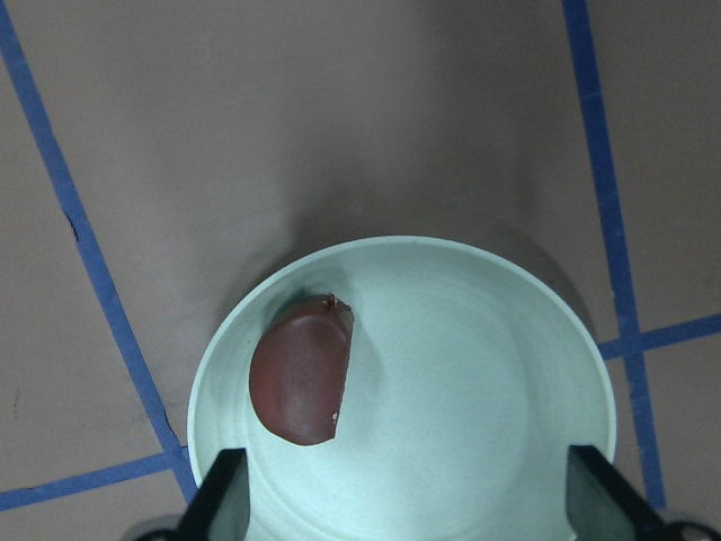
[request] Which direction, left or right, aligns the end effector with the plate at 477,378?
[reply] right
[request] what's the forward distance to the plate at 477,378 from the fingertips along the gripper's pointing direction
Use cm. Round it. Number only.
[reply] 10
